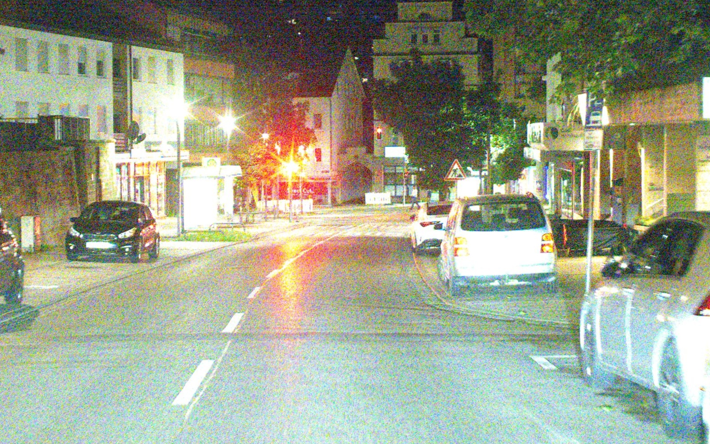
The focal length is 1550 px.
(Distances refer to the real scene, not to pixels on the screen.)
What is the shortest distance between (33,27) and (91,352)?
58540 millimetres

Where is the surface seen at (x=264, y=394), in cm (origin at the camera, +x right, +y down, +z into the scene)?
(-70, 133, 1197)

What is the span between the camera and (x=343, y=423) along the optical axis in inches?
418

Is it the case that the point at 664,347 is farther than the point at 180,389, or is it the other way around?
the point at 180,389

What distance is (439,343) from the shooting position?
1644cm

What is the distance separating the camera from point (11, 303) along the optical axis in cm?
2258

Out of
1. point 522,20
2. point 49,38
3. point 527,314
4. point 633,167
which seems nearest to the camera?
point 527,314

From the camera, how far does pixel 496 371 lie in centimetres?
1383

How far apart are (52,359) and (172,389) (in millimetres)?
2948

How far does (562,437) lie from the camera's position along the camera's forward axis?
996cm

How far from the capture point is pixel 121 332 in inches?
707

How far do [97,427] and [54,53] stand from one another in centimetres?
6577

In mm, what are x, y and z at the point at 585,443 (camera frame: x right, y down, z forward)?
(1447, 1387, 9770)

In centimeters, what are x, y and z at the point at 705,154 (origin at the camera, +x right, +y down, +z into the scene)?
(705, -134, 3127)

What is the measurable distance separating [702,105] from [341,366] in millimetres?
13046

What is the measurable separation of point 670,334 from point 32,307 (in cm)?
1329

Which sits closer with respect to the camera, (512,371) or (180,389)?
(180,389)

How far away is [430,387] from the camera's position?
41.2 feet

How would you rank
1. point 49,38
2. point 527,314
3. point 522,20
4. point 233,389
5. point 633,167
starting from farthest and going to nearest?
point 49,38 > point 633,167 > point 522,20 > point 527,314 > point 233,389

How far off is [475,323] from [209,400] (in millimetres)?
7964

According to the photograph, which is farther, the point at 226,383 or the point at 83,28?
the point at 83,28

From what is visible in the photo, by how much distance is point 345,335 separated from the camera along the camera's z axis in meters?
17.3

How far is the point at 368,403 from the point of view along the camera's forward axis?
37.8 ft
